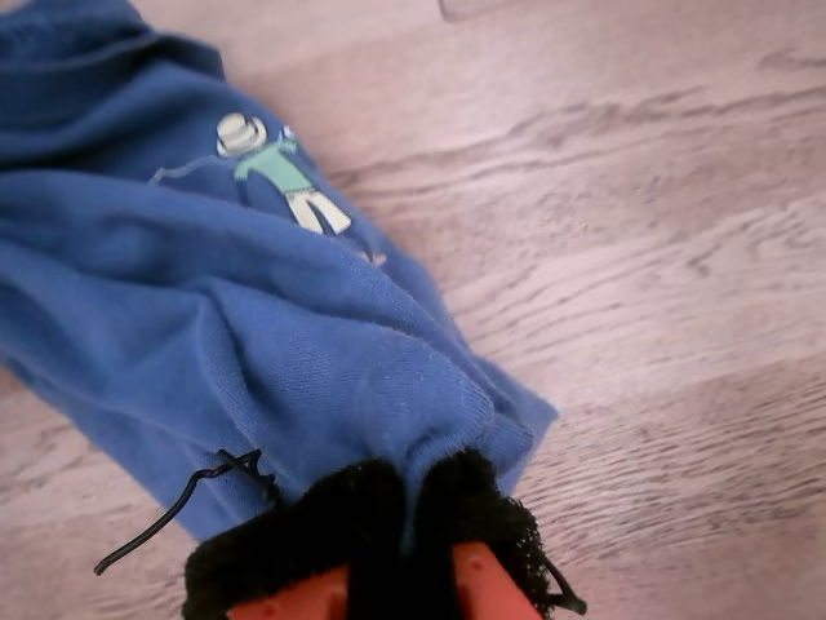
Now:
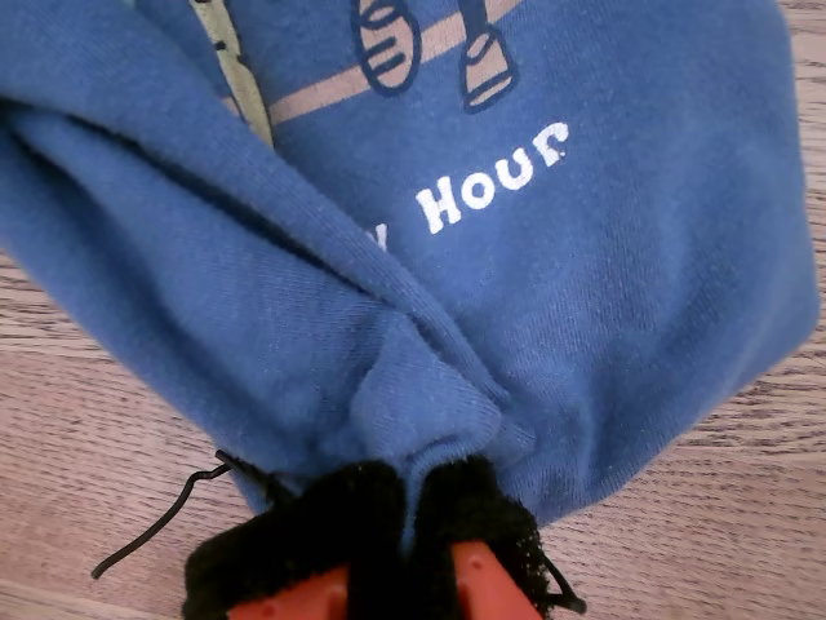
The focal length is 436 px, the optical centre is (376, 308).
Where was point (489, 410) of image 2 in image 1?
moved
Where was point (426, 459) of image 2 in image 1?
moved
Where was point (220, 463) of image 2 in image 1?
on the gripper
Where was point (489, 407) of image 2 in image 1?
moved
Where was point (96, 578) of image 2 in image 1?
out of view
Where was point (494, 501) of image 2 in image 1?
on the gripper
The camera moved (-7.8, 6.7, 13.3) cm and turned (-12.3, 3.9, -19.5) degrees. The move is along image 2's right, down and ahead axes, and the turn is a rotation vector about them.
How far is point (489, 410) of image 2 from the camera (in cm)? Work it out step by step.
Same point in image 1: it moved, so can't triangulate
Estimated depth ~ 9.0 cm
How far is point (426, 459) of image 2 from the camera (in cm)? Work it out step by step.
Same point in image 1: it moved, so can't triangulate
Estimated depth ~ 9.2 cm
